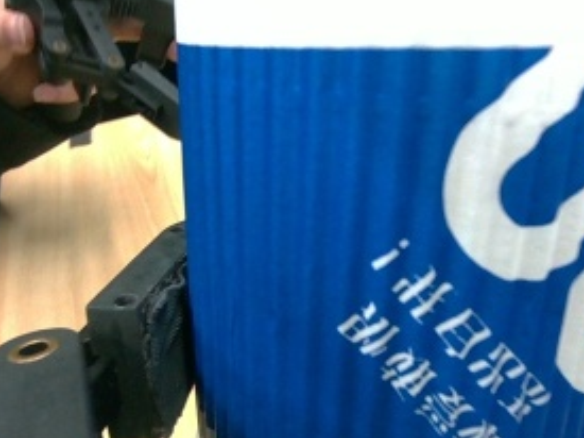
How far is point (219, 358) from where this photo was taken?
0.07m

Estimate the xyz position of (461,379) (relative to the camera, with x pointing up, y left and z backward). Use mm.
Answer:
(-19, -20, -53)

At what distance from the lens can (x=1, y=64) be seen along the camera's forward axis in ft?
0.91

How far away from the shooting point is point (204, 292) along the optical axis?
6.8 centimetres

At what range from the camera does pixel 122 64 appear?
22.7 centimetres

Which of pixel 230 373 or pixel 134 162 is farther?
pixel 134 162

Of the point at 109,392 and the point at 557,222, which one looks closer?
the point at 557,222

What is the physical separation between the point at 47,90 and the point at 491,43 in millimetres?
298

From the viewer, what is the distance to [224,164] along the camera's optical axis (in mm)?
57

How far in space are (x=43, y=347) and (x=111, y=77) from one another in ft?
0.62

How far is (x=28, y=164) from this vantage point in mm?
477

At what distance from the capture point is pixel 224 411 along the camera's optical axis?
0.07 metres

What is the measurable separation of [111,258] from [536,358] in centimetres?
35.0

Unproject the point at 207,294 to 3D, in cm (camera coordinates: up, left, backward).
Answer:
(-1.1, 1.2, -6.7)

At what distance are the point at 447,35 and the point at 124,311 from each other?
5.5cm

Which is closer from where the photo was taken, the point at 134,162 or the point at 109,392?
the point at 109,392

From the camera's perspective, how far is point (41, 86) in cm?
28.7

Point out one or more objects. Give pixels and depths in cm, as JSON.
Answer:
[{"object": "cup", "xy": [406, 234], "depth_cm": 4.9}]
